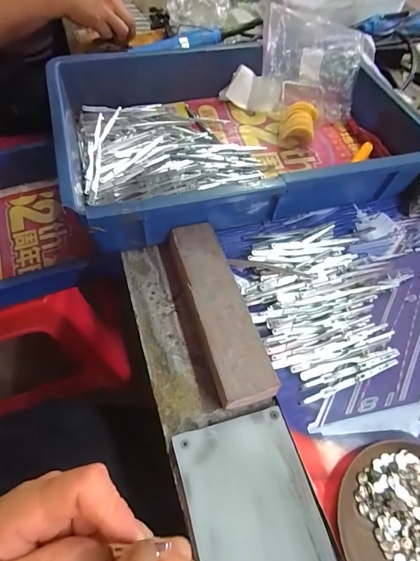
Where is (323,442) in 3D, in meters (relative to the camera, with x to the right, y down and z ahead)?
(0.096, 0.138, 0.289)

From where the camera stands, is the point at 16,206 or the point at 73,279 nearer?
the point at 73,279

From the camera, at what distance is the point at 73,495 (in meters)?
0.173

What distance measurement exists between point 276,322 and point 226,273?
67 mm

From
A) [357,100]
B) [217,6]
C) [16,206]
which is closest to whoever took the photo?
[357,100]

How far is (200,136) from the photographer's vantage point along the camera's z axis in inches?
17.85

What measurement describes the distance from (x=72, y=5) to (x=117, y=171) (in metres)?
0.382

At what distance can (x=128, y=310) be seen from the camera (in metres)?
0.961

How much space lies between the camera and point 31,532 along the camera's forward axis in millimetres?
174

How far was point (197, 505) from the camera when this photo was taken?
10.01 inches

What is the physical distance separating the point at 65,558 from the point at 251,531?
0.431ft

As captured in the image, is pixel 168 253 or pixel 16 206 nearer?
pixel 168 253

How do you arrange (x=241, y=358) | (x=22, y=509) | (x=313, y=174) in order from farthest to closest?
(x=313, y=174) → (x=241, y=358) → (x=22, y=509)

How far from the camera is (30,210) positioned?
0.620 meters

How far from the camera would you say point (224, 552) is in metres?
0.239

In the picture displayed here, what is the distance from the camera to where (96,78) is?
45.4cm

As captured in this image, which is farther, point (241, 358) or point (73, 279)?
point (73, 279)

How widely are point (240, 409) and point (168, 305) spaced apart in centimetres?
12.2

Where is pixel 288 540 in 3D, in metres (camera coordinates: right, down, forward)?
(0.056, 0.184, 0.242)

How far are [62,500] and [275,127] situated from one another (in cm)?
51.2

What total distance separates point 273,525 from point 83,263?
0.379 m

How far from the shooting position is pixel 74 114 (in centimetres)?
47.9

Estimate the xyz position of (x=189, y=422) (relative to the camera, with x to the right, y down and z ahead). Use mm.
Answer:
(-17, 120, 289)
